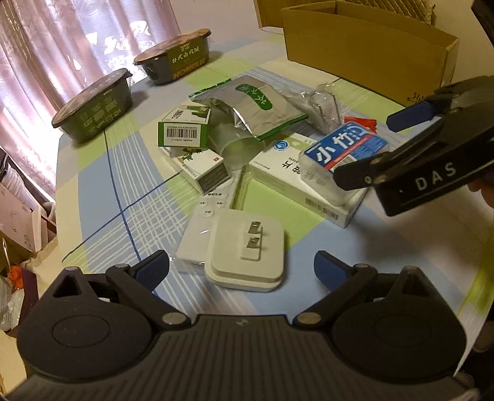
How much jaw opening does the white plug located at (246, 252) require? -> 58 mm.
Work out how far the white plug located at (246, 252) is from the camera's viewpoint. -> 168 mm.
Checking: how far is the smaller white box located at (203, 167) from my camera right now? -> 236 mm.
